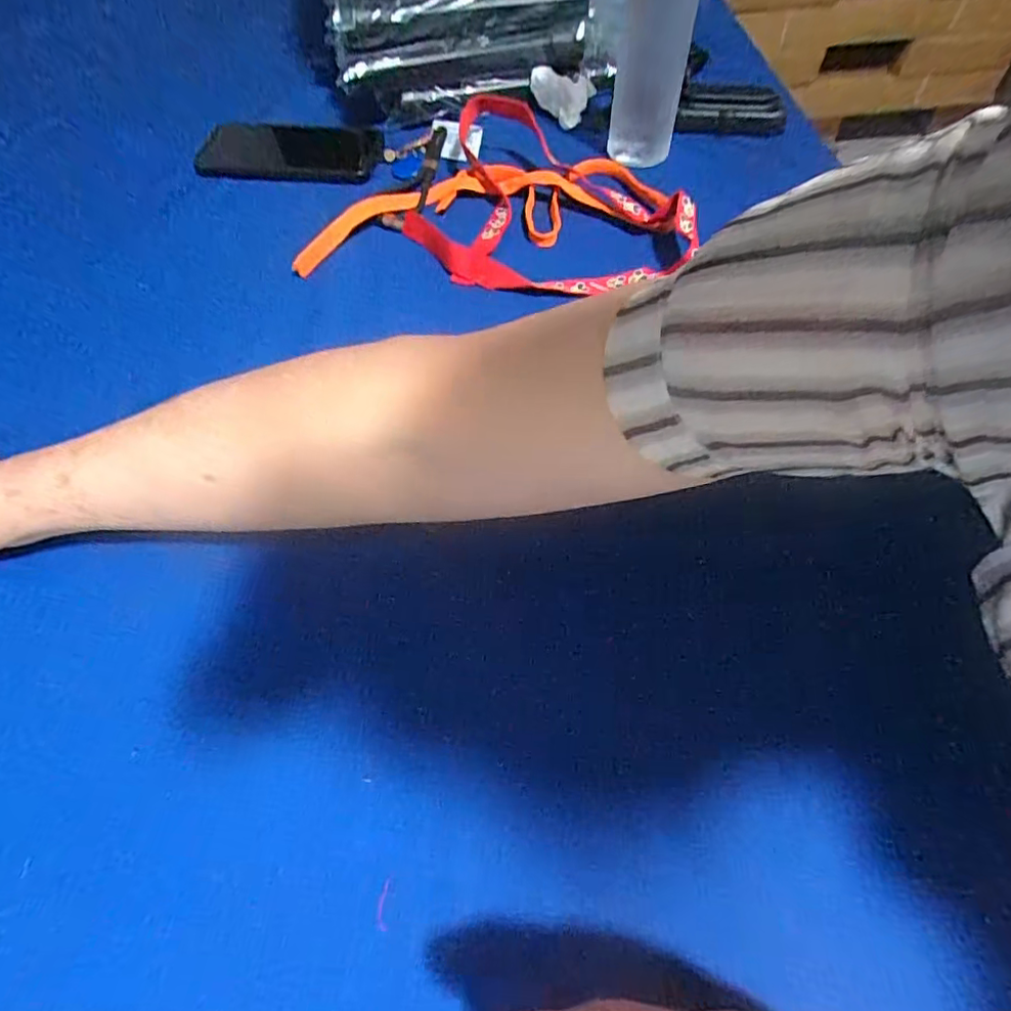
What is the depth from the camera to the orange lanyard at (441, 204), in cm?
49.7
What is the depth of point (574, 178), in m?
0.460
